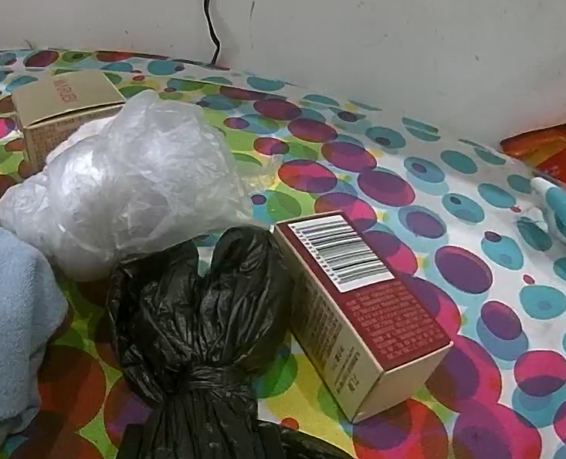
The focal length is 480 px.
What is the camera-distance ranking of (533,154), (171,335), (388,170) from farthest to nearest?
(533,154), (388,170), (171,335)

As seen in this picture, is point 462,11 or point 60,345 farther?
point 462,11

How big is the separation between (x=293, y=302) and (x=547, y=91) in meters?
0.240

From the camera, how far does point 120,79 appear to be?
30.3 cm

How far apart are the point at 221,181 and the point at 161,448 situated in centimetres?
7.6

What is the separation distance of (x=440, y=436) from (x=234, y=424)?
0.073 metres

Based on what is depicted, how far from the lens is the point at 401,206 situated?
22.8 cm

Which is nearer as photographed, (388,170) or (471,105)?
(388,170)

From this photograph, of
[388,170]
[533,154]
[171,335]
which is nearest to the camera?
[171,335]

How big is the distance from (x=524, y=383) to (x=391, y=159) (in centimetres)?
14.4

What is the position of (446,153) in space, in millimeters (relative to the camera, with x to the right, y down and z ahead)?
(101, -50, 281)

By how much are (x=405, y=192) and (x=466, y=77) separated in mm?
111

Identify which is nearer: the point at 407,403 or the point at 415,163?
the point at 407,403

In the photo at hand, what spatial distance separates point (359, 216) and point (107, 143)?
121mm

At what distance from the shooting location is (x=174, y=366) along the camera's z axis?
120 mm

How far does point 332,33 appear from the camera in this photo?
0.296m

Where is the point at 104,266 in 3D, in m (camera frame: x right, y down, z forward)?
(-0.053, 0.010, 0.134)

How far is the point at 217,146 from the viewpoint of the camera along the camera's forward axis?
14.0 cm

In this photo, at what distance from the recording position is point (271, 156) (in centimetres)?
24.5

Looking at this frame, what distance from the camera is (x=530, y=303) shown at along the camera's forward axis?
0.626ft

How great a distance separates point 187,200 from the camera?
13.3 cm

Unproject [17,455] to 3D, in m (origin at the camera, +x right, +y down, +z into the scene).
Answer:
(-0.074, 0.062, 0.108)

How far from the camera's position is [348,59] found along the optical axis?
30.4cm
